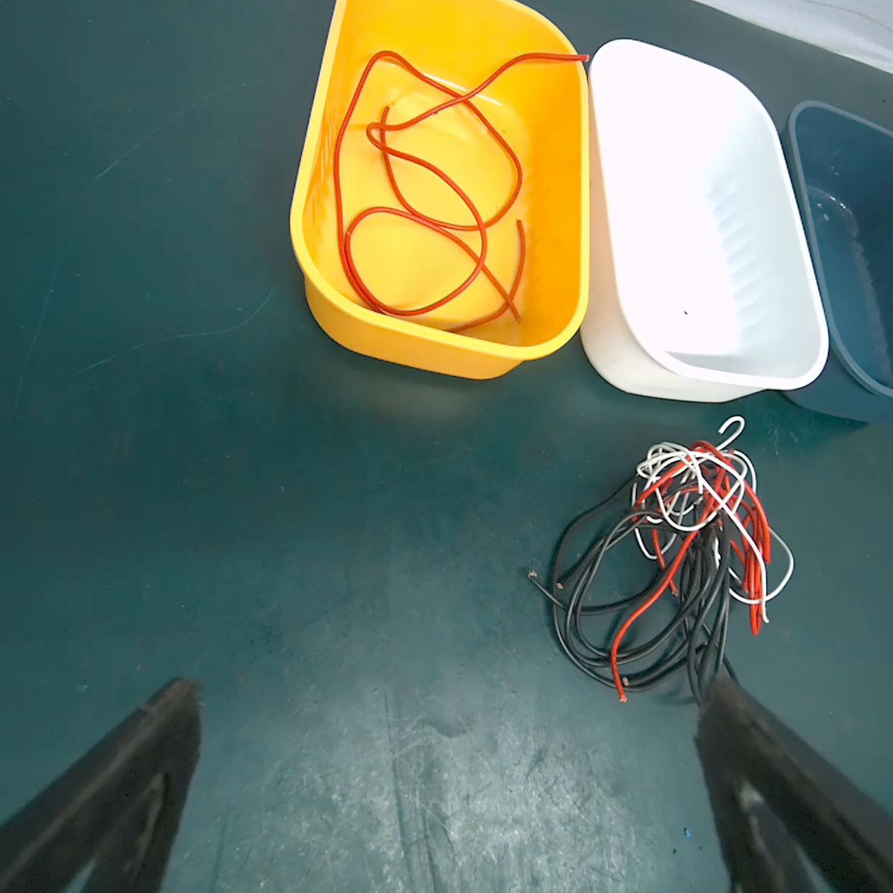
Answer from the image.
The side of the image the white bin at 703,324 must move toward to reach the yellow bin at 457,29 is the left.
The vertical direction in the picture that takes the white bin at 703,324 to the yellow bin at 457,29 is up.
